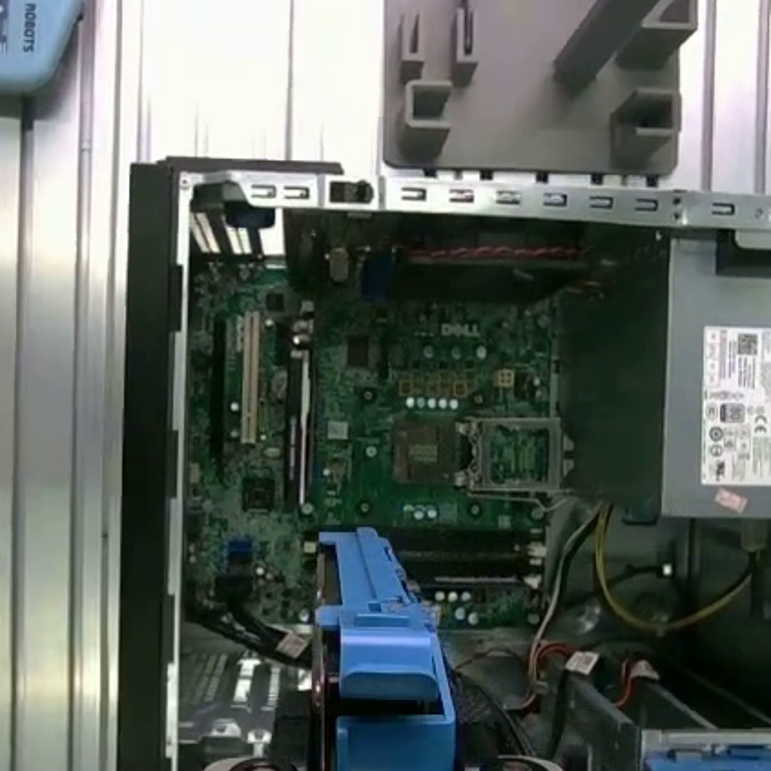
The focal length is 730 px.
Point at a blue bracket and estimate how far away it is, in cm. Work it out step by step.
Pixel: (396, 751)
Edges: (341, 704), (448, 695)
Size in the image = sqrt((448 - 341)**2 + (704 - 695)**2) = 107 px
Real size ~ 2.0 cm
Depth = focal length * real size / size in the image = 730 * 2.0 / 107 = 13.6 cm
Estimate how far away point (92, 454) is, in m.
0.50
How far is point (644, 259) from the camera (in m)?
0.38
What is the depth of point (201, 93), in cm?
49.9
